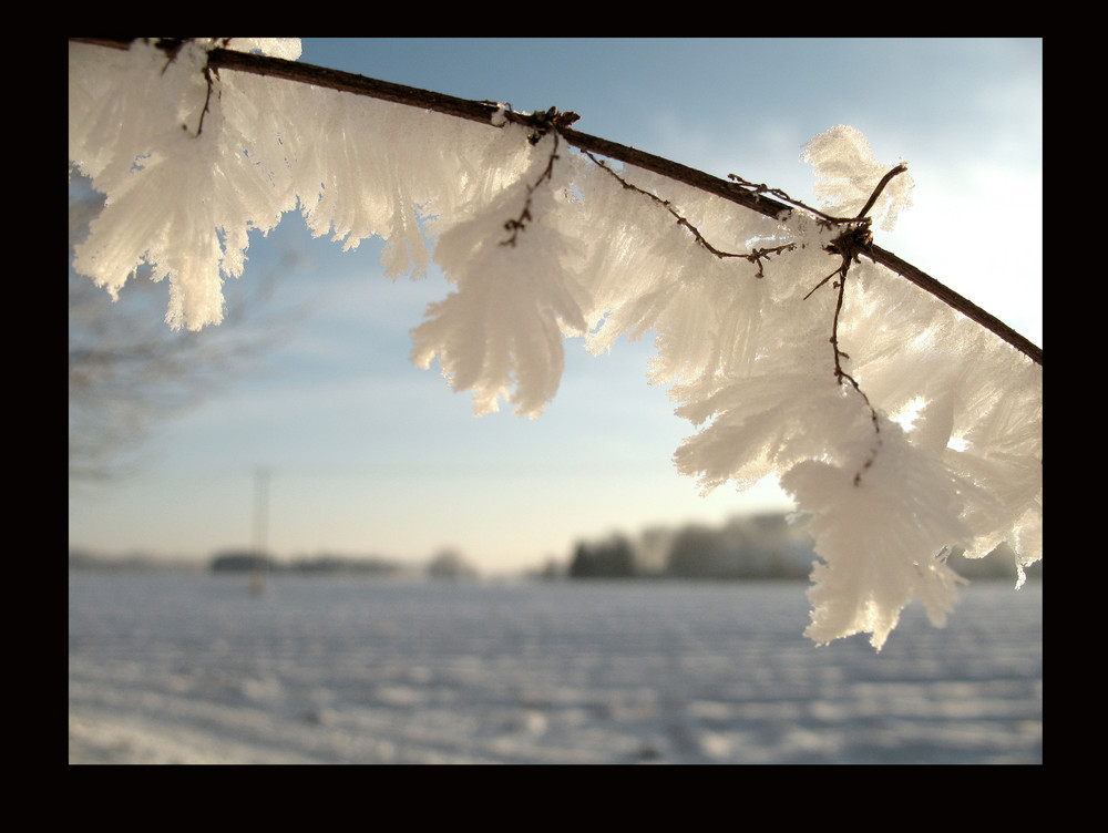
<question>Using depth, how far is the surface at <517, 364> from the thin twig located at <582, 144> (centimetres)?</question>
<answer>Roughly 5.0 centimetres.</answer>
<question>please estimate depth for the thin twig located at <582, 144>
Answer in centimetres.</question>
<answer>About 15.5 centimetres.</answer>
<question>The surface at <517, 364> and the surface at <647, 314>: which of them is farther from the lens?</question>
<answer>Farther: the surface at <647, 314></answer>
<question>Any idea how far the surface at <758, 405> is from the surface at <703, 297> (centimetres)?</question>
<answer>That's roughly 2.9 centimetres.</answer>
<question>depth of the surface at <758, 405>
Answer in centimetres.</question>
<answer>It's roughly 15.4 centimetres from the lens.</answer>
